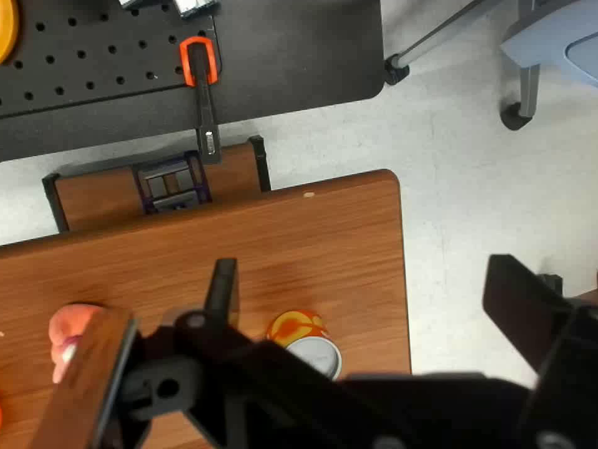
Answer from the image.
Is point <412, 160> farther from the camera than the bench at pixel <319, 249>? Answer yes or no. Yes
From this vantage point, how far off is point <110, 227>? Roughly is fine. Roughly 42cm from the viewpoint.
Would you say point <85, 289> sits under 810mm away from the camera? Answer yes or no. Yes
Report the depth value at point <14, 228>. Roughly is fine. The depth is 111cm.
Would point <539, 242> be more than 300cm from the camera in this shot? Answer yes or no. No
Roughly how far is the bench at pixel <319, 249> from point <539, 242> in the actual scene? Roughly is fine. 118cm
